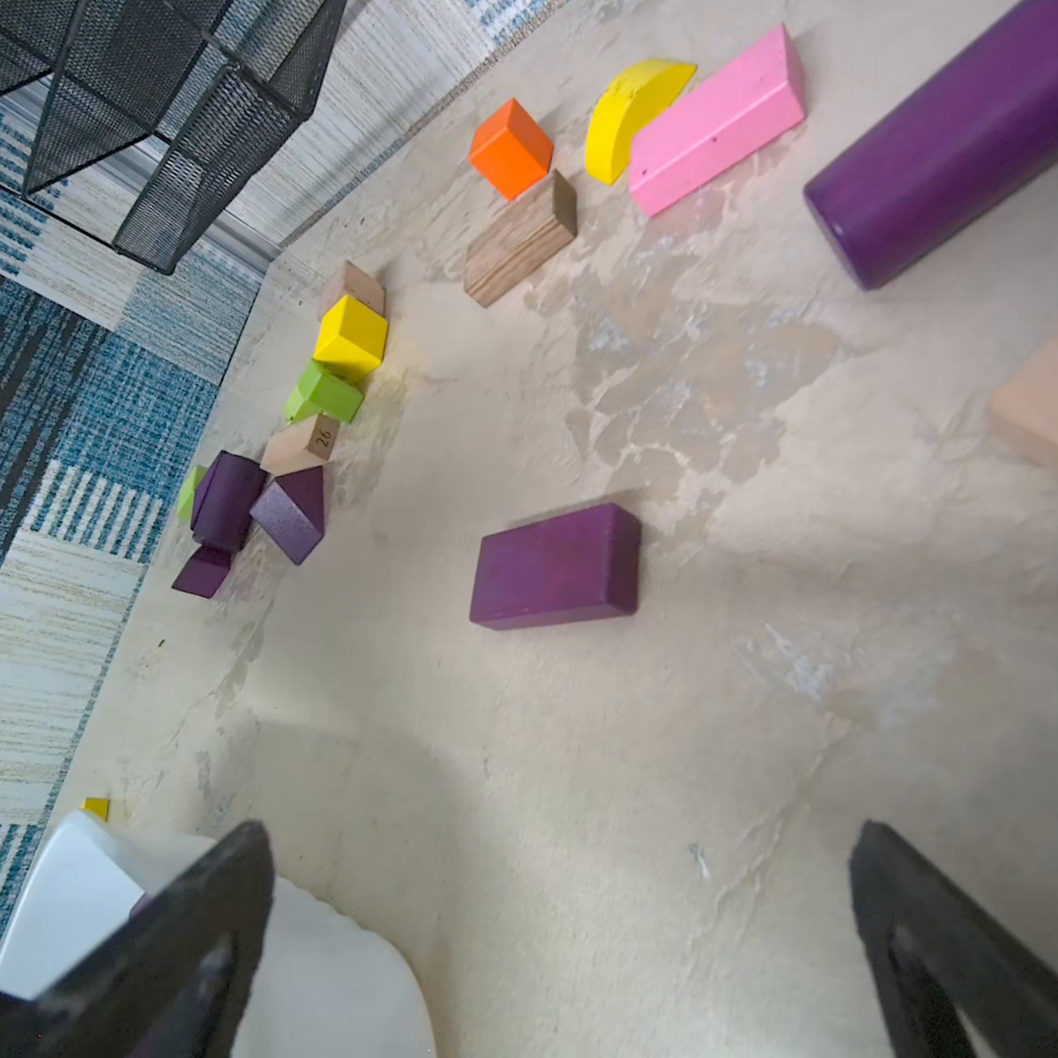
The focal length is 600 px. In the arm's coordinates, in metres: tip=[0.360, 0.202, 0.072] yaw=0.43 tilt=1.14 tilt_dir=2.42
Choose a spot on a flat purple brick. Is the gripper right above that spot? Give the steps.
Flat purple brick: at (555, 565)
Where the gripper would land: (739, 873)
Gap right in the picture ≈ -0.041 m
Gap up in the picture ≈ 0.077 m
Picture right, in the arm's axes = (cos(yaw), sin(yaw)) = (cos(0.43), sin(0.43)) = (0.909, 0.417)
Picture up, in the arm's axes = (-sin(yaw), cos(yaw)) = (-0.417, 0.909)
Move = gap right × picture right + gap up × picture up = -0.041 × (0.909, 0.417) + 0.077 × (-0.417, 0.909) = (-0.069, 0.053) m
Goal = tip + move = (0.360, 0.202) + (-0.069, 0.053) = (0.291, 0.255) m
Distance to move = √((-0.069)² + 0.053²) = 0.087 m
Lined up (within 0.02 m)? 0.087 ≥ 0.02, so no
